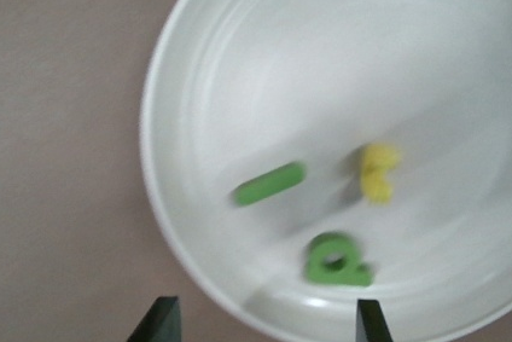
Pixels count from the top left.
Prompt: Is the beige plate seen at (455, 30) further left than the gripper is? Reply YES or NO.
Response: NO

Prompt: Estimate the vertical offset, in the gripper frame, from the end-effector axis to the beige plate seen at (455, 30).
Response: The up/down move of the end effector in its own frame that lines it up with the beige plate seen at (455, 30) is 10.6 cm up.

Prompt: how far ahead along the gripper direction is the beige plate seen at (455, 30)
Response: The beige plate seen at (455, 30) is 4.4 cm ahead.

